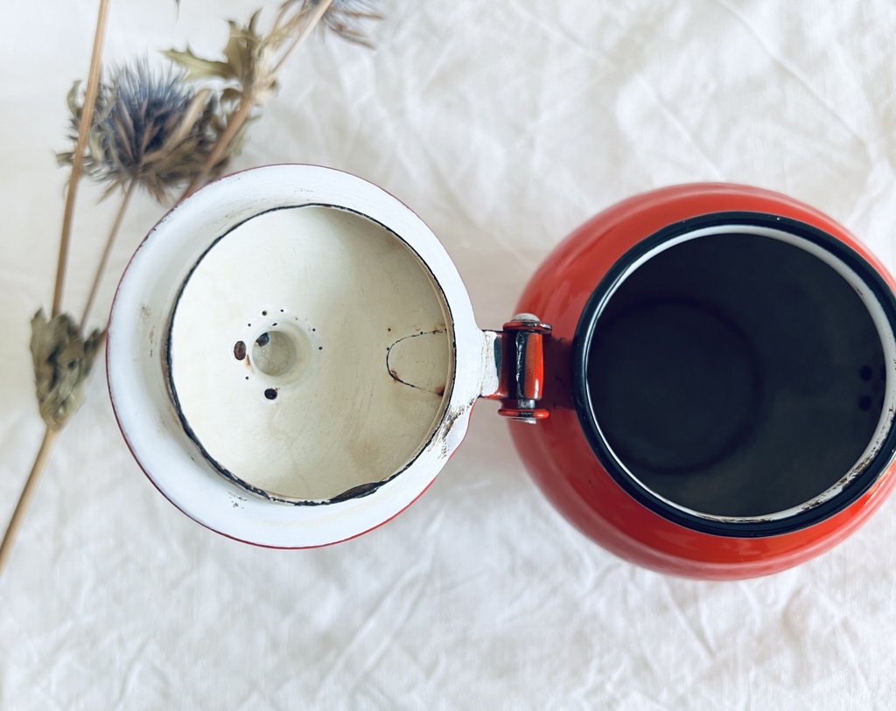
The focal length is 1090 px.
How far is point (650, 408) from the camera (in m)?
0.347
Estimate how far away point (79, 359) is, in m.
0.326
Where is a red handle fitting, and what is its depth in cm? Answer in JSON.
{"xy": [522, 368], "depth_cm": 29.6}
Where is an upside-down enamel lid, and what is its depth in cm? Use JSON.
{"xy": [292, 357], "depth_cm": 30.5}
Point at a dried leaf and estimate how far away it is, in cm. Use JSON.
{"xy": [61, 365], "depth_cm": 32.2}
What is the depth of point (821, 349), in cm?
32.2
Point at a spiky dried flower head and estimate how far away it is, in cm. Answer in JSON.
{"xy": [146, 129], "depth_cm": 33.8}
